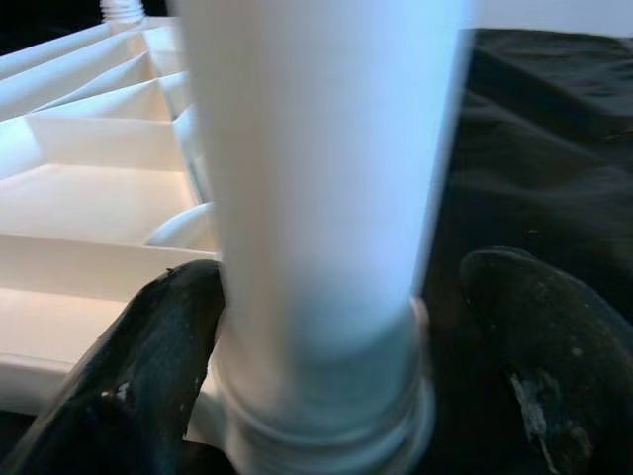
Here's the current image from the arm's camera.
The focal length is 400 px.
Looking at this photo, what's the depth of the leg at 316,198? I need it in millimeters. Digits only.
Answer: 56
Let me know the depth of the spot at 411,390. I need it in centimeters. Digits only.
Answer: 8.5
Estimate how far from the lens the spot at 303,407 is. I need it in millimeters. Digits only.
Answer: 77
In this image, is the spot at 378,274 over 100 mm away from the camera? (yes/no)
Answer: no
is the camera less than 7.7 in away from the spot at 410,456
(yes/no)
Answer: yes
